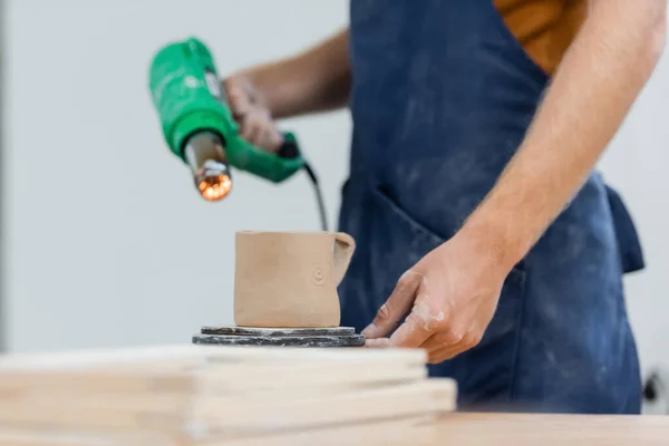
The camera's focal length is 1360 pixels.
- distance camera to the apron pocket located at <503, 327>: 1.32 m
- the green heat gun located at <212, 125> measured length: 0.25 m
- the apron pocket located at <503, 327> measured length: 0.24 m
